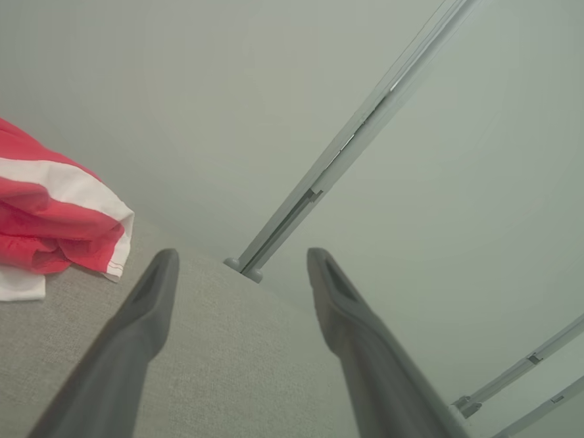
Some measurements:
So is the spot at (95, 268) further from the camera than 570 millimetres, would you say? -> No
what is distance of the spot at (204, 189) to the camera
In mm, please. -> Approx. 706 millimetres
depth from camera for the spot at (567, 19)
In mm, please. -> Approx. 729 millimetres
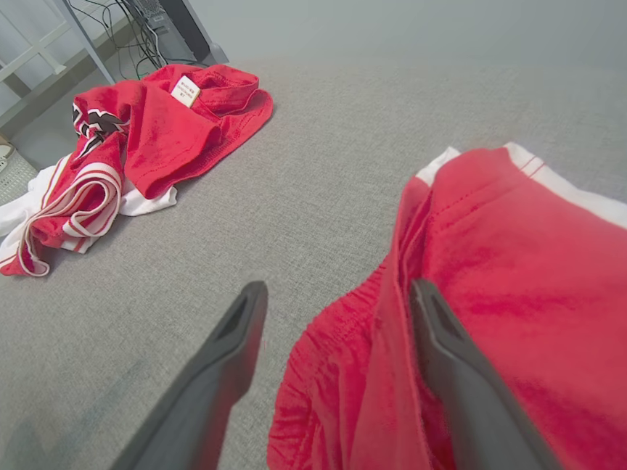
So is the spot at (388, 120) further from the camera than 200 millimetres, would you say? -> Yes
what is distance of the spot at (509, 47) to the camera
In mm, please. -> Approx. 520 millimetres
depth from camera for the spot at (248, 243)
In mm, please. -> Approx. 230 millimetres
